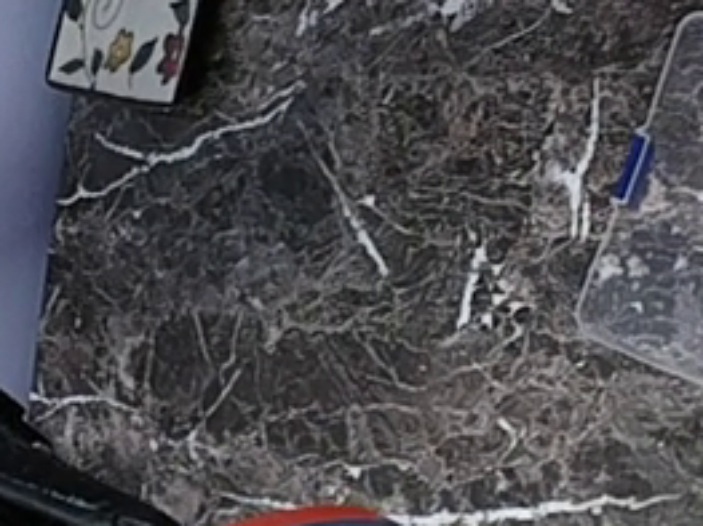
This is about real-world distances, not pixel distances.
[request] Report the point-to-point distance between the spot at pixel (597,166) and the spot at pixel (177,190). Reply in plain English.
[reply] Measured in 3D, the distance from the spot at pixel (597,166) to the spot at pixel (177,190) is 30.8 centimetres.
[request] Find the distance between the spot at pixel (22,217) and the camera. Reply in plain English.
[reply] The estimated depth of the spot at pixel (22,217) from the camera is 76.0 centimetres.
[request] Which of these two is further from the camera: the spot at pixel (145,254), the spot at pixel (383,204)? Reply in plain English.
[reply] Seen from the camera, of the spot at pixel (145,254) and the spot at pixel (383,204) the further one is the spot at pixel (145,254).
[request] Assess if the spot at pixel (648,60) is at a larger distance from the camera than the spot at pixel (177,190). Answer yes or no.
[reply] no
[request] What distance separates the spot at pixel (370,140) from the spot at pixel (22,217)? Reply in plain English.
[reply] The direct distance between the spot at pixel (370,140) and the spot at pixel (22,217) works out to 40.7 centimetres.
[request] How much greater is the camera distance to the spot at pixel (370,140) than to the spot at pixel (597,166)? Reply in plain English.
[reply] The front-to-back separation from the spot at pixel (597,166) back to the spot at pixel (370,140) is 9.7 centimetres.
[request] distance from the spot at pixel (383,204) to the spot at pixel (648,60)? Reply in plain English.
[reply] The spot at pixel (383,204) and the spot at pixel (648,60) are 15.7 centimetres apart.
